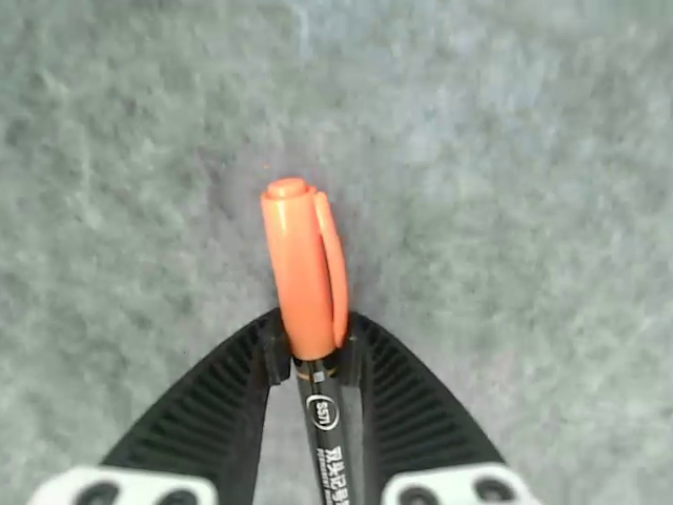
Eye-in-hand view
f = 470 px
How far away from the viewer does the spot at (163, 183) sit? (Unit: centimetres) 10.2 centimetres
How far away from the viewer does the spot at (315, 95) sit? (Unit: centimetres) 9.5 centimetres
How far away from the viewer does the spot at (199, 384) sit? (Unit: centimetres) 9.5 centimetres
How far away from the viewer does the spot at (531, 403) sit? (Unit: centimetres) 12.8 centimetres
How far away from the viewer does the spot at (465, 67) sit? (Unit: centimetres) 9.3 centimetres
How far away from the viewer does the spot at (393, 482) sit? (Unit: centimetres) 7.9 centimetres
